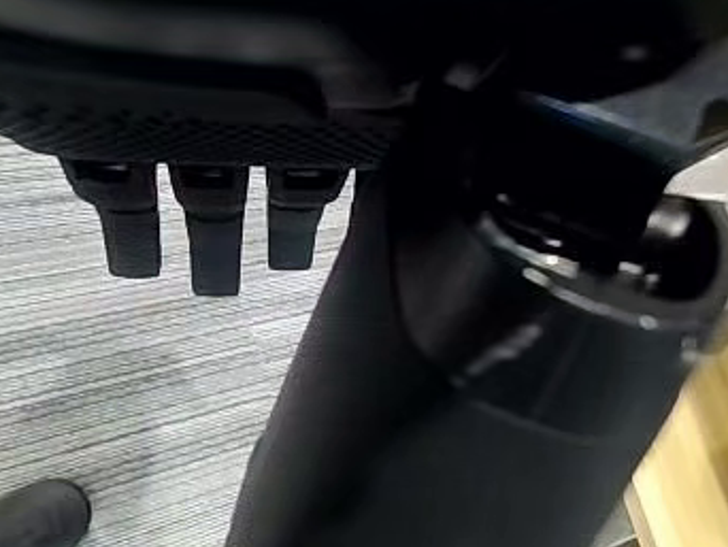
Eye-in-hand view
Q1. What's the range from the camera to point (143,382)? Roughly is fine.
A1. Around 54 cm

Q2. From where this photo was taken, how far away is point (120,111)? Roughly is fine.
A2. Around 6 cm

Q3. Quick one: depth of point (58,477)? Roughly is fine.
A3. Around 49 cm

Q4. Looking at this photo, what's the depth of point (601,339)? Roughly is fine.
A4. Around 6 cm

Q5. Q: distance between point (143,382) and point (58,477)? Roughly is fine.
A5. Around 10 cm

